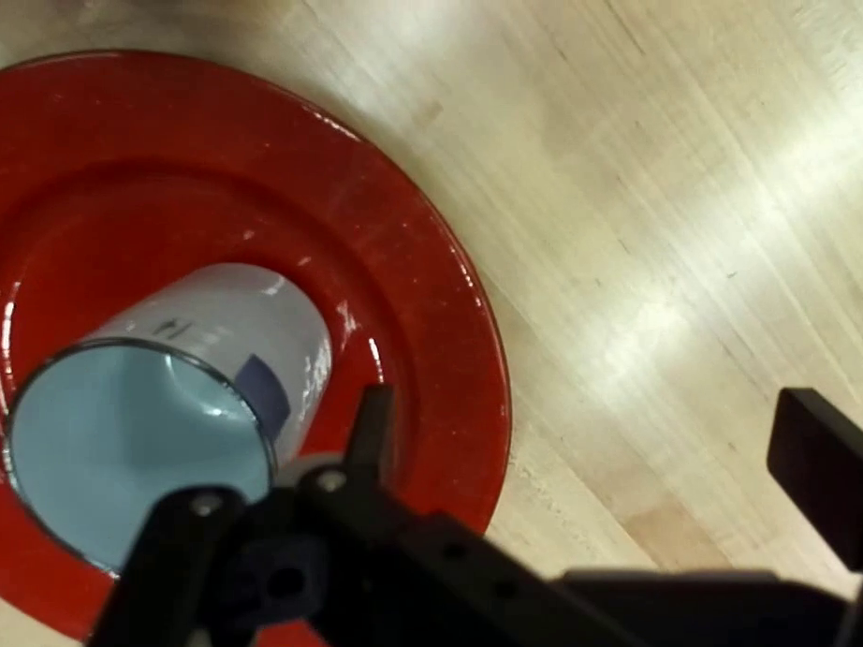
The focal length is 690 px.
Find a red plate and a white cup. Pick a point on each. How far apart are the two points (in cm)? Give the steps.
Red plate: pixel (115, 169), depth: about 24.5 cm
White cup: pixel (169, 405), depth: about 26.4 cm
Gap in the image plane: about 8.7 cm
Depth gap = 26.4 - 24.5 = 1.9 cm
Distance = sqrt(gap in the image plane^2 + depth gap^2) = sqrt(8.7^2 + 1.9^2) = 8.9 cm
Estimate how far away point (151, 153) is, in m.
0.240
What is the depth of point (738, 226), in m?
0.248
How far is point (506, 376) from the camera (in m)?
0.253
